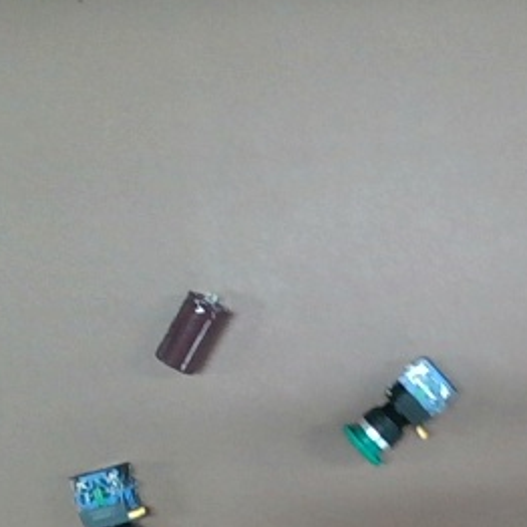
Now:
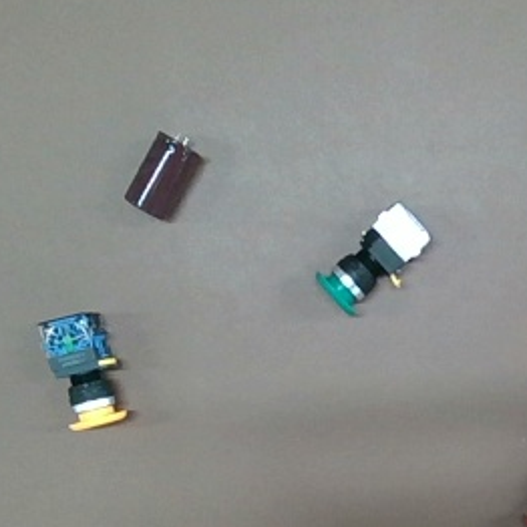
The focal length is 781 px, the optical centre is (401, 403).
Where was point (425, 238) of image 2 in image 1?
[449, 390]
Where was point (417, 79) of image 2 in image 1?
[441, 236]
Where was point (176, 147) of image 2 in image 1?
[204, 307]
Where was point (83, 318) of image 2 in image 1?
[113, 472]
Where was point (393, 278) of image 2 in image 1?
[418, 430]
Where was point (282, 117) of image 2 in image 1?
[309, 274]
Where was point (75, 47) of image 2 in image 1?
[108, 209]
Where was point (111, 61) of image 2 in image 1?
[143, 222]
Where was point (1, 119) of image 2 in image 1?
[35, 278]
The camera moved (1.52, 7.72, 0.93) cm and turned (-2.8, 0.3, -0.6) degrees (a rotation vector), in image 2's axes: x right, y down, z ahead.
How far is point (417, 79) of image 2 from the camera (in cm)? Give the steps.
Same point in image 1: (441, 236)
Lens distortion: small
Corrected for the turn = (441, 236) rotated by (2.8, -0.3, 0.6) degrees = (439, 196)
Shift in y = 196 − 79 = 117 px
Pixels from centre = 196 − 403 = -207 px
Depth = (focal length × move down − pixels from centre × move ahead) ÷ shift = (781 × 7.72 − (-207) × 0.93) ÷ 117 = (6029.32 − (-192.51)) ÷ 117 = 6221.83 ÷ 117 = 53.2 cm
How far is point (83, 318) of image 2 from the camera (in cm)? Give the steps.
Same point in image 1: (113, 472)
Lens distortion: small
Corrected for the turn = (113, 472) rotated by (2.8, -0.3, 0.6) degrees = (109, 431)
Shift in y = 431 − 318 = 113 px
Pixels from centre = 431 − 403 = 28 px
Depth = (focal length × move down − pixels from centre × move ahead) ÷ shift = (781 × 7.72 − 28 × 0.93) ÷ 113 = (6029.32 − 26.04) ÷ 113 = 6003.28 ÷ 113 = 53.1 cm
